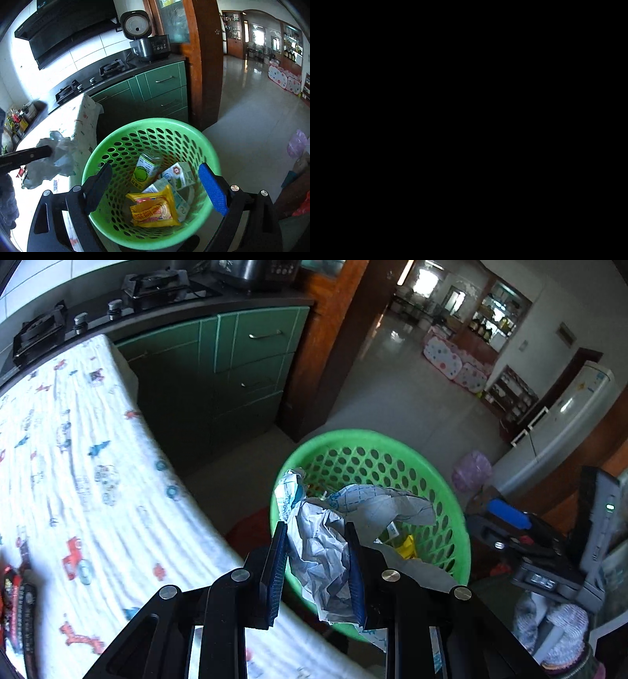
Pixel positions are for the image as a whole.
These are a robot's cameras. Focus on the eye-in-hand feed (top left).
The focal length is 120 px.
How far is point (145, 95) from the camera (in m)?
0.824
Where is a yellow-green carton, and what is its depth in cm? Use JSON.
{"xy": [145, 170], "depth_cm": 30.3}
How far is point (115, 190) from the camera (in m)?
0.285
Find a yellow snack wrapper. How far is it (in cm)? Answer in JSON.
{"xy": [153, 209], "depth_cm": 19.3}
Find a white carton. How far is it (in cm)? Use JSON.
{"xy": [178, 174], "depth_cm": 27.6}
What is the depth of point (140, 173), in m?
0.311
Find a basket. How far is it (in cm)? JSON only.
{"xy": [147, 124], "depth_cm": 29.0}
